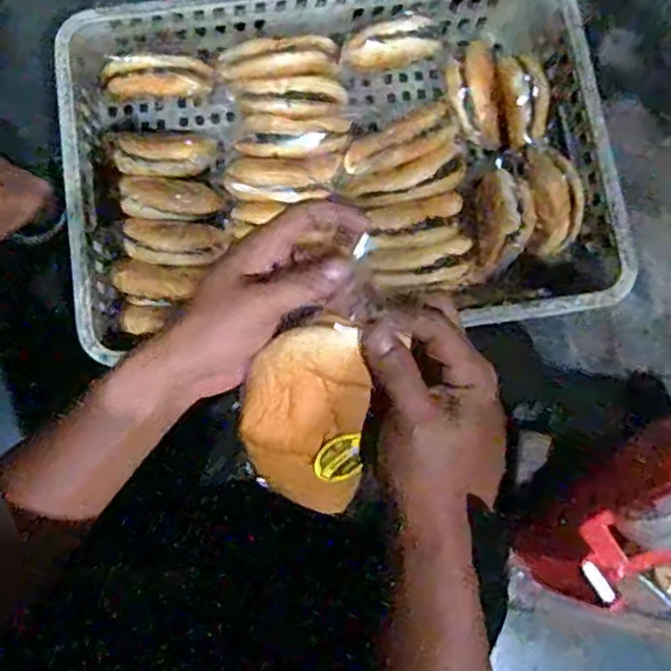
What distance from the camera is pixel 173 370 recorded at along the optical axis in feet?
1.238

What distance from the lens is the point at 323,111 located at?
32.14 inches

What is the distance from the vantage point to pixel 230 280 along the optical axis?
0.375 meters

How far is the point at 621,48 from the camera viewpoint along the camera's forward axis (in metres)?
0.989

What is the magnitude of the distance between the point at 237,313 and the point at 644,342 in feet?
2.310

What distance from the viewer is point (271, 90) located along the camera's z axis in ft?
2.600

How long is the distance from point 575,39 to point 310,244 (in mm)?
565

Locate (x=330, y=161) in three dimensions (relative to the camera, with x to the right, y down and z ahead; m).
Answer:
(-0.013, -0.222, 0.815)

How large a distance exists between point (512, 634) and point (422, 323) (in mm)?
627

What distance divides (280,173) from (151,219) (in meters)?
0.165

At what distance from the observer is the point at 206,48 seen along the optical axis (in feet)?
2.645

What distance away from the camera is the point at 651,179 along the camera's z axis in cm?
95.8

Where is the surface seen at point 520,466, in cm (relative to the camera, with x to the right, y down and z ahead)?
(16.2, 11.4, 66.5)

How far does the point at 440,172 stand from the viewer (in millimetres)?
820

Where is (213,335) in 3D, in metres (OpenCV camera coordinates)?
(-0.073, -0.003, 0.376)

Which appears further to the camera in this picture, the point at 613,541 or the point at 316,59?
the point at 316,59

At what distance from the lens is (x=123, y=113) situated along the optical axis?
32.83 inches

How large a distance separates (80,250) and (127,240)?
8.9cm

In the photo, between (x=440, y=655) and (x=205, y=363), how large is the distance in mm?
217
